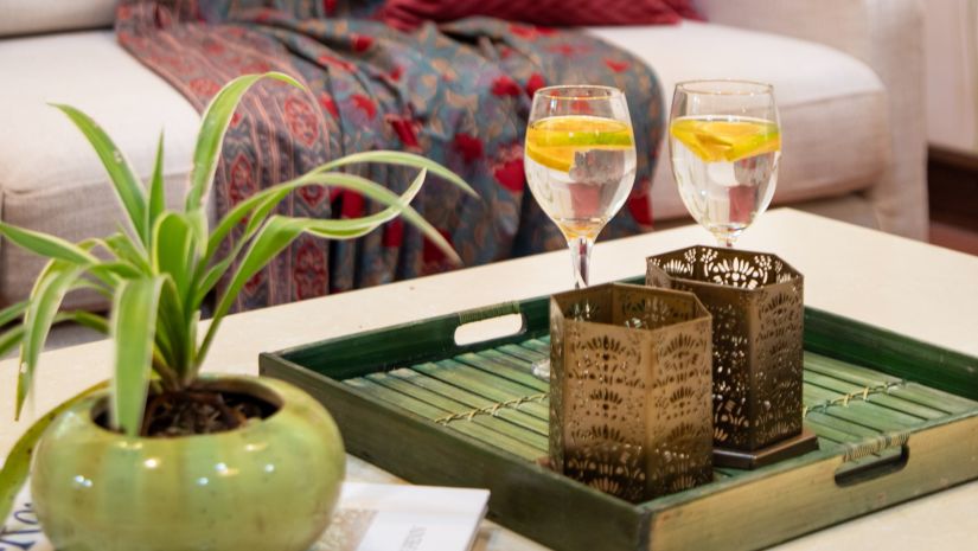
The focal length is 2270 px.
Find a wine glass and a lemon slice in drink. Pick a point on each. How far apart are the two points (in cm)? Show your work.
Wine glass: at (579, 166), depth ≈ 147.1 cm
Lemon slice in drink: at (727, 138), depth ≈ 144.2 cm
Difference in the image plane ≈ 9.5 cm
Depth difference = 147.1 − 144.2 = 2.9 cm
Straight-line distance = √(difference in the image plane² + depth difference²) = √(9.5² + 2.9²) = 9.9 cm
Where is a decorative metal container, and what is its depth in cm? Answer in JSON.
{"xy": [630, 390], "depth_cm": 119.8}
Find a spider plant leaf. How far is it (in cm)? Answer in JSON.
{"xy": [323, 170], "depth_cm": 118.8}
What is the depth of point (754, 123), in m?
1.457
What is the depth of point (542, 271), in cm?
175.4
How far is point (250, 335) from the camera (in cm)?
156.8
